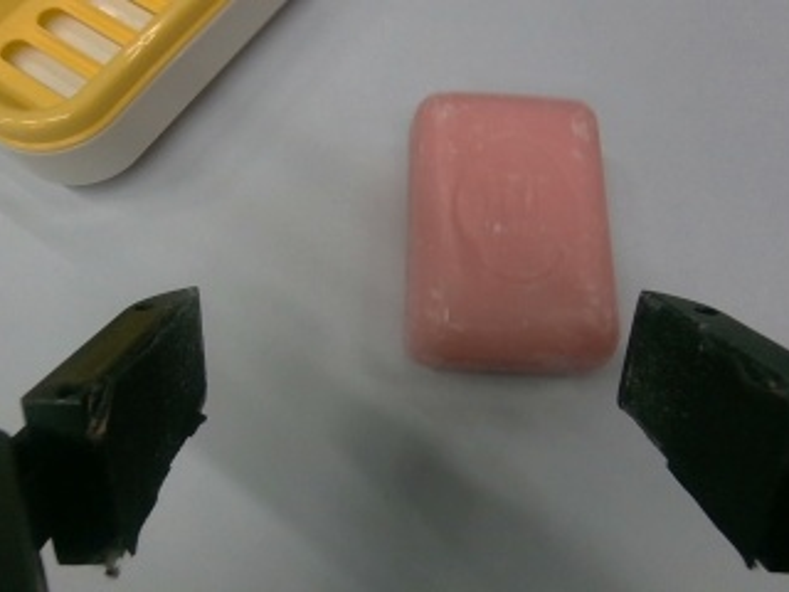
How far would I have to move to get from the soap dish at [48, 75] to the soap bar at [511, 230] in a straight line? A rough figure will do. Answer in a sentence.
Answer: The segment joining the soap dish at [48, 75] and the soap bar at [511, 230] has a length of 16 centimetres.
Estimate the physical length of the soap bar at [511, 230] from the picture. A rough figure will do. Answer in a sentence.
Answer: The estimate for the length of the soap bar at [511, 230] is 8 centimetres.
Is the soap bar at [511, 230] more than 2.4 centimetres in width?
Answer: yes
Would you say the soap dish at [48, 75] or the soap bar at [511, 230] is farther from the camera? Answer in a sentence.
Answer: Between the soap dish at [48, 75] and the soap bar at [511, 230], the greater distance from the camera belongs to the soap dish.
